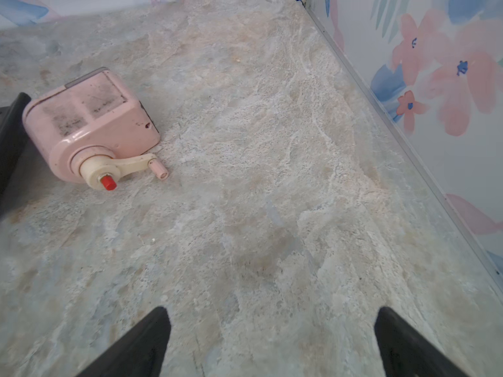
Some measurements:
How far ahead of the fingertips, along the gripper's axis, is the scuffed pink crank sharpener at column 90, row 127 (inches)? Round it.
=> 5 inches
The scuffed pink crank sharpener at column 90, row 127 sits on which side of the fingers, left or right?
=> left
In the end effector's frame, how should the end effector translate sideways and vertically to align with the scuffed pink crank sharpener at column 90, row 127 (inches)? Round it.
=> 6 inches to the left, 2 inches up
